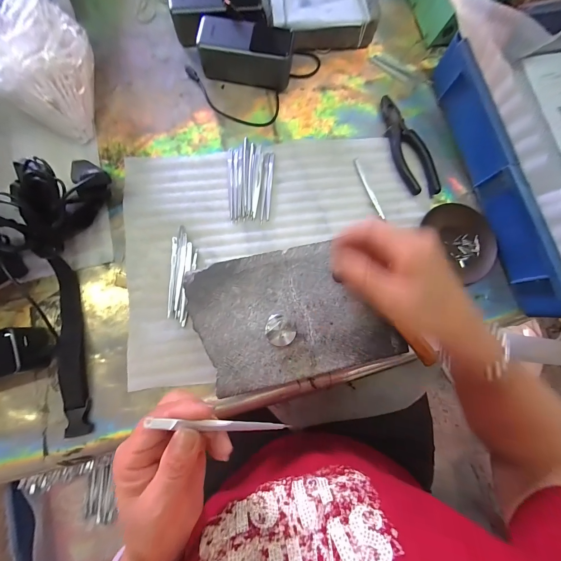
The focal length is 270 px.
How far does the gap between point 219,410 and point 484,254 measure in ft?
1.408

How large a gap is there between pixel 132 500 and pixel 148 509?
1.5 centimetres

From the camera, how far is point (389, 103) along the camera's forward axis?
421 mm

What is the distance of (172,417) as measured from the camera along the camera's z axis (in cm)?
18.9

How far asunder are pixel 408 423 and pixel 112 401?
486mm

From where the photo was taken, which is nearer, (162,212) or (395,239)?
(395,239)

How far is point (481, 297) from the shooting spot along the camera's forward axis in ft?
1.305

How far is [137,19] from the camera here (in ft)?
1.429

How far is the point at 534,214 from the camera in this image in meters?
0.336

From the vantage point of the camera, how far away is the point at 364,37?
43.3cm

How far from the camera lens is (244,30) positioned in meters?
0.379

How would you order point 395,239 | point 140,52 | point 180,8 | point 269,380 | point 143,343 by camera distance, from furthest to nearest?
1. point 140,52
2. point 180,8
3. point 143,343
4. point 269,380
5. point 395,239

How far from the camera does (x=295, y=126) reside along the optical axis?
41.8cm

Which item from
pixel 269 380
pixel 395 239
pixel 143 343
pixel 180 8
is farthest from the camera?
pixel 180 8

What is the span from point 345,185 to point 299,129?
112 mm

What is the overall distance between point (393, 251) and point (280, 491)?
243mm

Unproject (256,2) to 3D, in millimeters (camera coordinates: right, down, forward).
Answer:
(-34, -398, 393)

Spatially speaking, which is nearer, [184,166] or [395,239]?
[395,239]

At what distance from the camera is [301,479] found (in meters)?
0.266

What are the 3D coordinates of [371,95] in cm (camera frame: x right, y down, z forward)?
(14.3, -29.1, 43.4)

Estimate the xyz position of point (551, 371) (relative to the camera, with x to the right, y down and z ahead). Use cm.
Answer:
(95.2, 31.9, 96.4)

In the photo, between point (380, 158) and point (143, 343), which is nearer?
point (143, 343)

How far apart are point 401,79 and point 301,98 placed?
170mm
